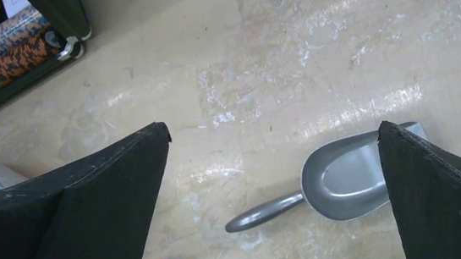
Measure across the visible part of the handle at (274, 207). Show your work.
Actual size ≈ 9.0 cm
Endpoints: (226, 230), (302, 195)
Size in pixels = √((302 - 226)² + (230 - 195)²) = 84 px
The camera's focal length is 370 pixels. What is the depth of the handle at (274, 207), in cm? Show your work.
Distance from the camera = focal length × actual size / size in pixels = 370 × 9.0 / 84 = 39.6 cm
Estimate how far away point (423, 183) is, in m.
0.101
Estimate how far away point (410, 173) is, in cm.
11.0
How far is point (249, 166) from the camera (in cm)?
43.9
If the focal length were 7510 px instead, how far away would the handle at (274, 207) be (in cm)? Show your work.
Distance from the camera = focal length × actual size / size in pixels = 7510 × 9.0 / 84 = 804.6 cm
